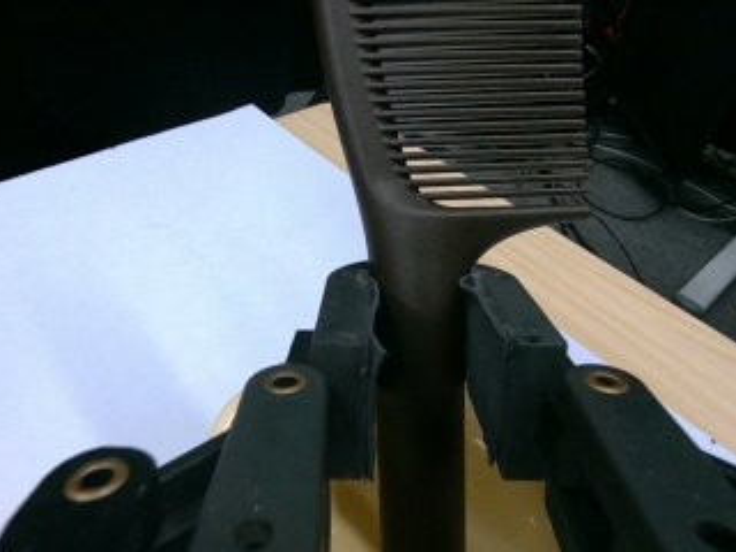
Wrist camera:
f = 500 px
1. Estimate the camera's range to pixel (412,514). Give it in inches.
I'd say 4.1 inches.
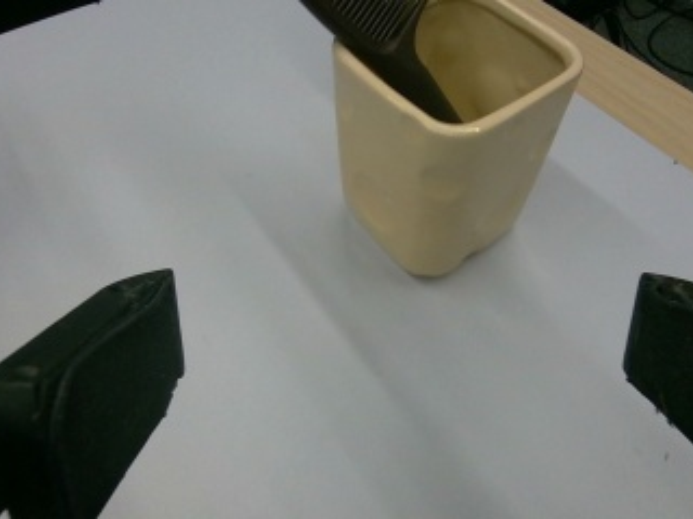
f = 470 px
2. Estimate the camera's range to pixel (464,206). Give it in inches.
I'd say 7.8 inches.
